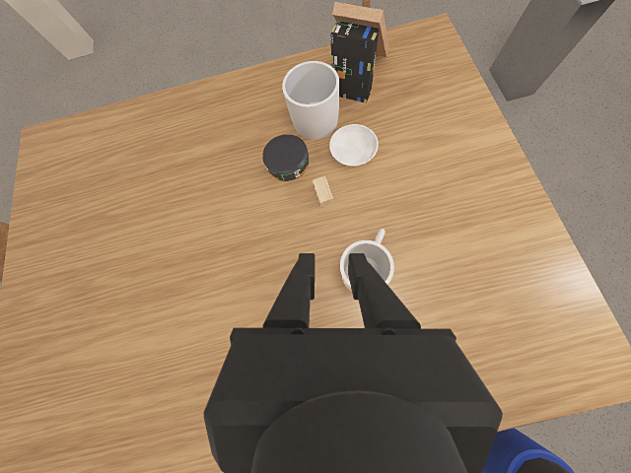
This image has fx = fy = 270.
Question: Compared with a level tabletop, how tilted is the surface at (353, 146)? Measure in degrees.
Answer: 0

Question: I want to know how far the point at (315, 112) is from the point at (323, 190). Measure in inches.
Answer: 5.3

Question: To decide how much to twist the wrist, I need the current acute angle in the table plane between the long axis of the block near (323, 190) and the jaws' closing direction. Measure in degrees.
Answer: 72

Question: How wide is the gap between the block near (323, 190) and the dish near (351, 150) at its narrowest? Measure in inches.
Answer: 1.7

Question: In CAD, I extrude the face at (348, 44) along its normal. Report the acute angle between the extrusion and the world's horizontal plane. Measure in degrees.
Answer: 0

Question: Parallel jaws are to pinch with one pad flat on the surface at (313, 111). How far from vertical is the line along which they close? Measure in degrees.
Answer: 90

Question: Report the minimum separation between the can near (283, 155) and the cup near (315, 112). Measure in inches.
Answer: 0.8

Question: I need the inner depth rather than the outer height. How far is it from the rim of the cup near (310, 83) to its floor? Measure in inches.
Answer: 3.4

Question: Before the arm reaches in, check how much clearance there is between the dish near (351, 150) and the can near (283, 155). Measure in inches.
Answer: 1.7

